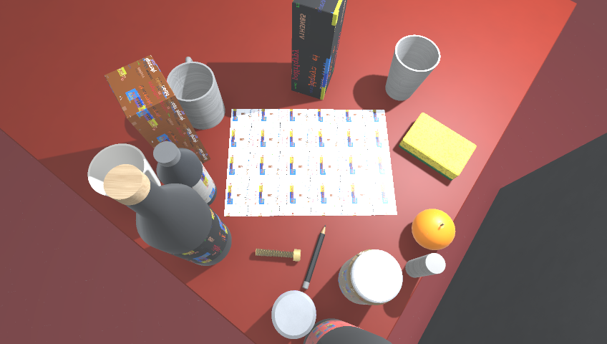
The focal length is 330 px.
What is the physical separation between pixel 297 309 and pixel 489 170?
1417mm

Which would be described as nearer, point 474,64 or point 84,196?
point 84,196

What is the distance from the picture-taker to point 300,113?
0.639m

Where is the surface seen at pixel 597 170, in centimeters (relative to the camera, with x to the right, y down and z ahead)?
(80.4, -0.5, 90.8)

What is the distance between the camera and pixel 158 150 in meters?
0.417

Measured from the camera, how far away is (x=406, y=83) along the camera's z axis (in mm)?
597

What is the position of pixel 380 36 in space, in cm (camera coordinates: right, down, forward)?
(16.6, -29.3, 71.6)

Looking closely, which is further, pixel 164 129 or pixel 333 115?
pixel 333 115

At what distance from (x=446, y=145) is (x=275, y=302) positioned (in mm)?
406

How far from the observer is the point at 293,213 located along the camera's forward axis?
568 mm

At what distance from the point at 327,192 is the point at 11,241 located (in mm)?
1429

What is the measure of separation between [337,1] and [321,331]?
17.21 inches

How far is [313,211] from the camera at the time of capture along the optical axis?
1.873 feet

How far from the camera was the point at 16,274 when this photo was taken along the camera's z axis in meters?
1.274

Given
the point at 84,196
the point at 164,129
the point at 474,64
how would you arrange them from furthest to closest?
the point at 474,64
the point at 84,196
the point at 164,129

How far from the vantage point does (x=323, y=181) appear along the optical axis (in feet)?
1.940

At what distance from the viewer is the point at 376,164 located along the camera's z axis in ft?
1.993

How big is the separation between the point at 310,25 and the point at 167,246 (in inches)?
14.15

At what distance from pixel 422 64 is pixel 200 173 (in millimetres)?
446

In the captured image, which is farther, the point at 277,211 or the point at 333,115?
the point at 333,115

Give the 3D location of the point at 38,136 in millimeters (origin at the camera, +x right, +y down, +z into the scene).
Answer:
(-480, -64, 601)

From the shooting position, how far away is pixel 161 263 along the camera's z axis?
0.531 metres

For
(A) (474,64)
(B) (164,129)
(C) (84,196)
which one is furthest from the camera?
(A) (474,64)
